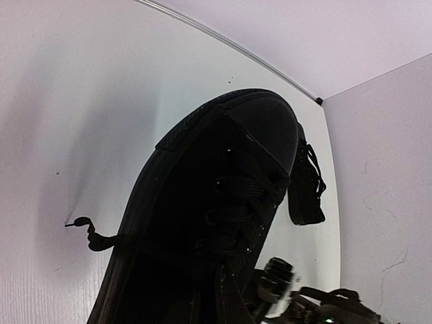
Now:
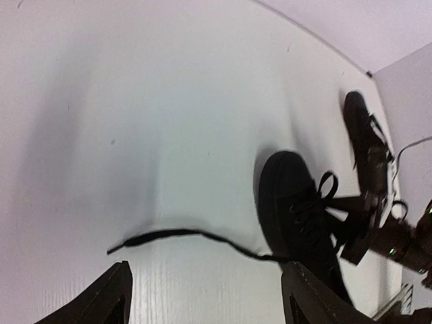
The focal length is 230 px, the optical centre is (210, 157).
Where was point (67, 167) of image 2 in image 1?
[20, 192]
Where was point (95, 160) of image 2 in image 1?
[42, 187]
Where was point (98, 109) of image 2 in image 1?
[45, 143]
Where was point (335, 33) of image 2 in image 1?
[284, 62]
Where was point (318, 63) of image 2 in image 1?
hidden
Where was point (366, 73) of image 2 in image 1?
[316, 99]
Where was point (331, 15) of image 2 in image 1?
[281, 46]
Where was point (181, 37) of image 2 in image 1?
[123, 74]
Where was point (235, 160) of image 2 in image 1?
hidden
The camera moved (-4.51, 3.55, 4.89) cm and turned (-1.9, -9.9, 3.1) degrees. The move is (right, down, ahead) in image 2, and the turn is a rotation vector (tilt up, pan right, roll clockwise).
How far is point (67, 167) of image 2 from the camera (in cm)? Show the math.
In image 1: (20, 192)
Lens distortion: too large to triangulate
Depth by eye ≈ 19.4 cm
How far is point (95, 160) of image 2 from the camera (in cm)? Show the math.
In image 1: (42, 187)
Lens distortion: too large to triangulate
Depth by eye ≈ 20.8 cm
